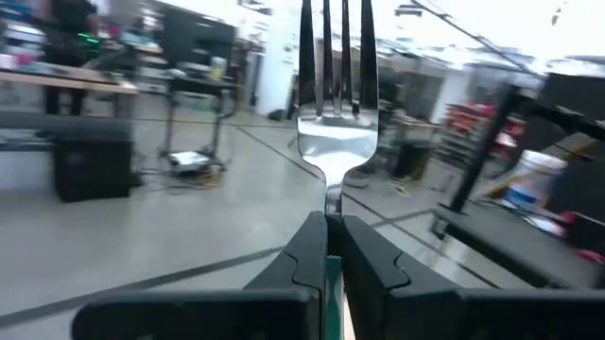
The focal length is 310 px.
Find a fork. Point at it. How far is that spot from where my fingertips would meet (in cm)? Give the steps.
Where the fingertips would meet: at (333, 225), depth ≈ 11.0 cm
Fork: at (337, 130), depth ≈ 12.0 cm
Ahead = object depth − fingertip depth = 12.0 − 11.0 = 1.0 cm
Right of the fingertips ≈ 0.2 cm
Down from the fingertips ≈ -3.5 cm
Straight-line distance = √(ahead² + right² + down²) = √(1.0² + 0.2² + (-3.5)²) = 3.6 cm
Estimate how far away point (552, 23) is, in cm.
425.4
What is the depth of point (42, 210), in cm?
208.1
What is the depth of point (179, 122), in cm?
437.9
